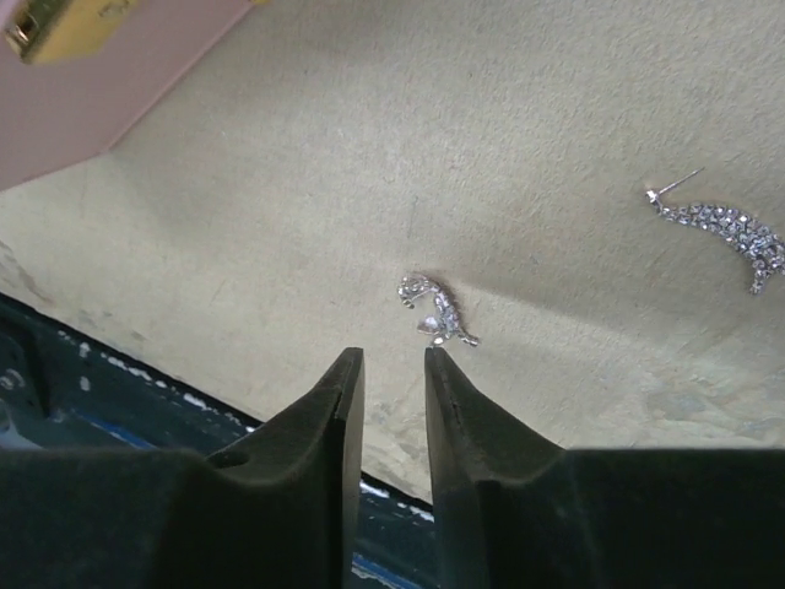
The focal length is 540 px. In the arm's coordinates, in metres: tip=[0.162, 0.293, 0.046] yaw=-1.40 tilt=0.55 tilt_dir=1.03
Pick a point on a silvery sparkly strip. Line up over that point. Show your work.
Silvery sparkly strip: pixel (442, 325)
Spot straight below the gripper: (442, 296)
Gap right in the image ≈ 0.000 m
Gap up in the image ≈ -0.012 m
Image right, in the arm's axes = (cos(yaw), sin(yaw)) = (cos(-1.40), sin(-1.40)) = (0.170, -0.985)
Image up, in the arm's axes = (-sin(yaw), cos(yaw)) = (0.985, 0.170)
Move = gap right × image right + gap up × image up = 0.000 × (0.170, -0.985) + (-0.012) × (0.985, 0.170) = (-0.012, -0.002) m
Target = tip + move = (0.162, 0.293) + (-0.012, -0.002) = (0.150, 0.291) m
Distance to move = √((-0.012)² + (-0.002)²) = 0.012 m
Lined up before the move (within 0.02 m)? 0.012 < 0.02, so yes
